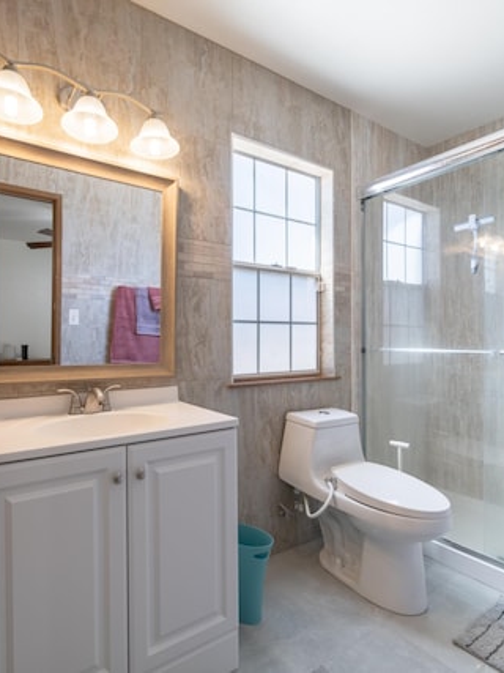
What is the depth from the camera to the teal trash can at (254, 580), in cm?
150.2
